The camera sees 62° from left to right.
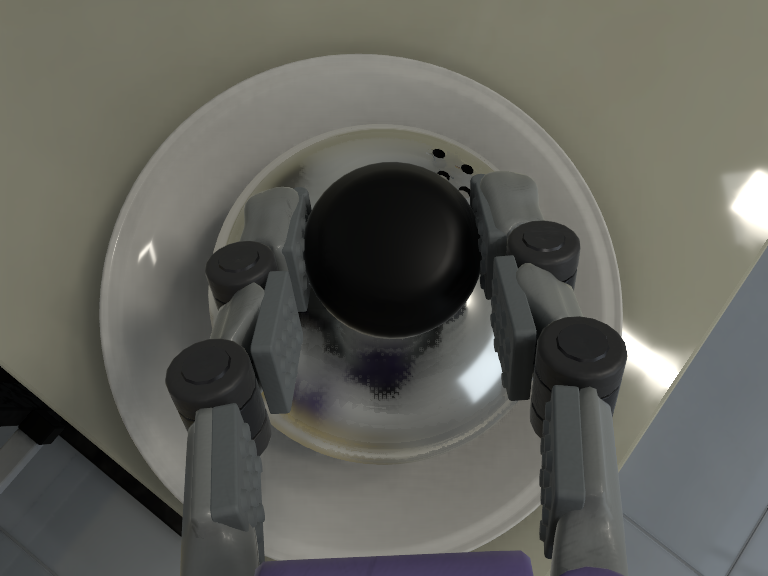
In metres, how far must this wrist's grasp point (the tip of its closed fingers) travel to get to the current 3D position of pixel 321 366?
0.033

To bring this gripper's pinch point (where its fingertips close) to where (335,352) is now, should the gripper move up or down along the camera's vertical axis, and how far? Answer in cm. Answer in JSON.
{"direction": "down", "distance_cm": 2.2}

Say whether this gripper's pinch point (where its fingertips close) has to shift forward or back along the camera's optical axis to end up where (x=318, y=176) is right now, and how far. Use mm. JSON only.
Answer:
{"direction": "forward", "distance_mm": 23}

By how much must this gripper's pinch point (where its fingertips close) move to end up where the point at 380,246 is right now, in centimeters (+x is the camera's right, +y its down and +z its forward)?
(-0.2, 0.0, -1.0)

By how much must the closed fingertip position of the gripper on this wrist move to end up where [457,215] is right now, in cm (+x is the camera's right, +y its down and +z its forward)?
(1.3, -0.6, -0.6)

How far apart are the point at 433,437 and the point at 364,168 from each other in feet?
0.216

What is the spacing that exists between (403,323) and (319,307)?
0.091 ft

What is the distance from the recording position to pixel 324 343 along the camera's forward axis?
5.64 inches

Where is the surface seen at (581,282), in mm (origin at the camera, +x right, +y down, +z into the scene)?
(59, -2, 188)

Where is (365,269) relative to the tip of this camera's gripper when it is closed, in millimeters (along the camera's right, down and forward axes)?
(-5, 4, -10)

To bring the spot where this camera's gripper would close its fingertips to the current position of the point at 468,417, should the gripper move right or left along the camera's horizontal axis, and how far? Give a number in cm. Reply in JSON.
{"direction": "right", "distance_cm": 1.8}

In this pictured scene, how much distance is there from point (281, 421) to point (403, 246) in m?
0.060

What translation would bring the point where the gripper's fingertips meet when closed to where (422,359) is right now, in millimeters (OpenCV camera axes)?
(7, 24, 13)

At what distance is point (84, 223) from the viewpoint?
200mm

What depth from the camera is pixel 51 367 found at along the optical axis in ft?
0.628

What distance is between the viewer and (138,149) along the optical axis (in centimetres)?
20.6

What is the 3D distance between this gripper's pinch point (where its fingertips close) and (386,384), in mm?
32

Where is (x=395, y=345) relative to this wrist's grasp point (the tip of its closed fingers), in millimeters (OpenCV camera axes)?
(1, 21, 12)

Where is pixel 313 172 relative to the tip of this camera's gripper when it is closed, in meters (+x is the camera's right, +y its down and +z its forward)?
(-0.019, -0.020, 0.024)

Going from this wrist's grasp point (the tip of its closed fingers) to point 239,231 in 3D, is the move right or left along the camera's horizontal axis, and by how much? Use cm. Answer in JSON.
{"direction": "left", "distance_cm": 3.7}
